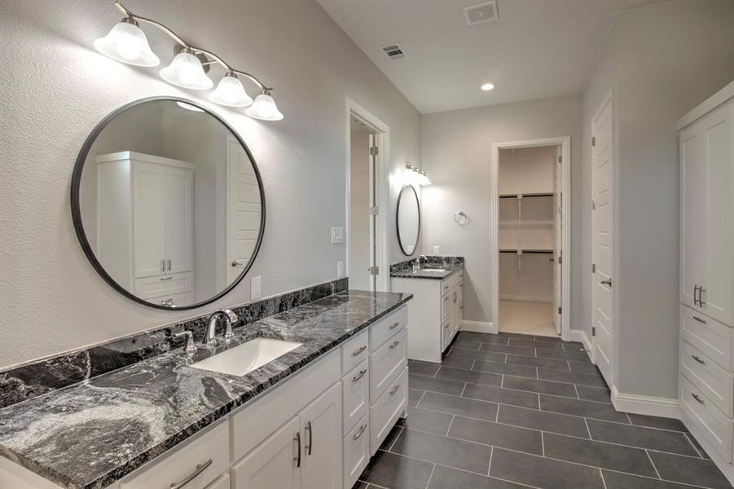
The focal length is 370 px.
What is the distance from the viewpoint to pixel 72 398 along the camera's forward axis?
106 centimetres

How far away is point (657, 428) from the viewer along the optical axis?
2453 mm

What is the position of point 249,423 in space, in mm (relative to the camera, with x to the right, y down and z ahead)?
(-363, 554, 1145)

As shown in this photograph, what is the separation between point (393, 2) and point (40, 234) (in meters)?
2.47

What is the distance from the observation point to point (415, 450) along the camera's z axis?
2.23 meters

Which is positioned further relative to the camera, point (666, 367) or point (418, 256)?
point (418, 256)

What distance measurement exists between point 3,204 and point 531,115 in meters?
4.85

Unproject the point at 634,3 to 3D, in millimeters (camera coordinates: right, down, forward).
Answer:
(1877, -1691, 2596)

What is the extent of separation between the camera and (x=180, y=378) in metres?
1.21

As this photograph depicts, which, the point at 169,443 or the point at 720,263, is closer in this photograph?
the point at 169,443

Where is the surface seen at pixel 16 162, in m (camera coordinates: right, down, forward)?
(-1.00, -0.23, 1.06)

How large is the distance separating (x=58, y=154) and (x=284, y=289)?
127cm

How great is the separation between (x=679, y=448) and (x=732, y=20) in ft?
9.11

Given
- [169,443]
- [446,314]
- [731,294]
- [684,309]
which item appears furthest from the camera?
[446,314]

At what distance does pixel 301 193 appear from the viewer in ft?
7.77

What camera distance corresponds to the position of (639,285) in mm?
2625

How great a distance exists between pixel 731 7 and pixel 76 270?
395 cm

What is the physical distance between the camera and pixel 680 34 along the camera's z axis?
253 centimetres

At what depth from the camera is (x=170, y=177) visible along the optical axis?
1528 mm

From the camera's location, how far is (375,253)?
12.3 ft

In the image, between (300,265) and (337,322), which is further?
(300,265)

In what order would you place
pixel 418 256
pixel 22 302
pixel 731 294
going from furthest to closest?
pixel 418 256 > pixel 731 294 > pixel 22 302

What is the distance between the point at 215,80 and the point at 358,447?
194 cm
